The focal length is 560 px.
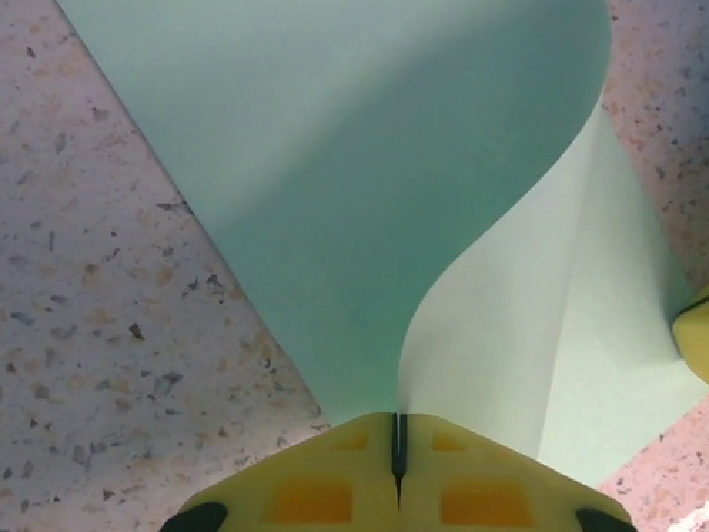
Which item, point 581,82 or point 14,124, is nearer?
point 14,124

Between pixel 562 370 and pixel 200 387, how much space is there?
8.4 centimetres

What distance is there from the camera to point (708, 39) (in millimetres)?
135

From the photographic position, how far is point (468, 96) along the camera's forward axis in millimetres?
124

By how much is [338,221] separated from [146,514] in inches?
2.81

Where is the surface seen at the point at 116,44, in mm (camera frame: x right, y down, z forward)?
(-46, -43, 109)

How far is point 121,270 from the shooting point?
11.3 centimetres

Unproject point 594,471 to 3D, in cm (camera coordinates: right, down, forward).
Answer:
(6.1, 5.2, 13.8)

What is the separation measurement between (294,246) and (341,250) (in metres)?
0.010

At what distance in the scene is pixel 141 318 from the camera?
11.4 cm

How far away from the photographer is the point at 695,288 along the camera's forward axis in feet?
0.460

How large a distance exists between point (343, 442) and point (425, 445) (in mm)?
12

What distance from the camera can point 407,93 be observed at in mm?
121

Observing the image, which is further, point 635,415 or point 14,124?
point 635,415

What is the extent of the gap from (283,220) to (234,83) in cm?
3.0

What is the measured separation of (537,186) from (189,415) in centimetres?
9.2

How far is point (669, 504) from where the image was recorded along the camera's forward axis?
14.3 centimetres

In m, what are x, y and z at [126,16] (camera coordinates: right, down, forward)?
(-0.044, -0.049, 0.109)

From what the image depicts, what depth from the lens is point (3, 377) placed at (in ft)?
0.361

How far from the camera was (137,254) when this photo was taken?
113 mm
